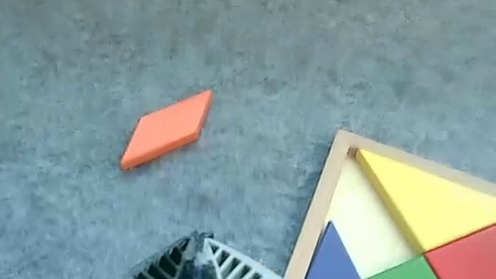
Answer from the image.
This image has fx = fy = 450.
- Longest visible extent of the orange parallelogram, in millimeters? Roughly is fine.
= 57
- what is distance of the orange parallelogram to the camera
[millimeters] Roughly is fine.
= 271
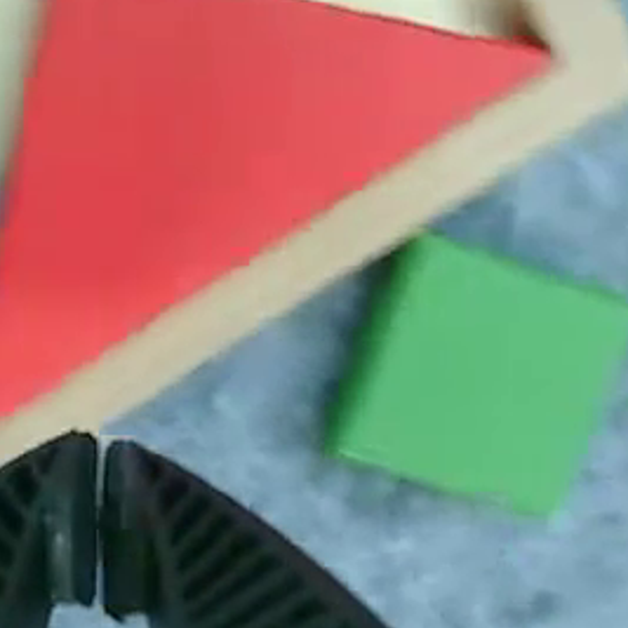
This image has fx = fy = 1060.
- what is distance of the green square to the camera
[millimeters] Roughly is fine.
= 152
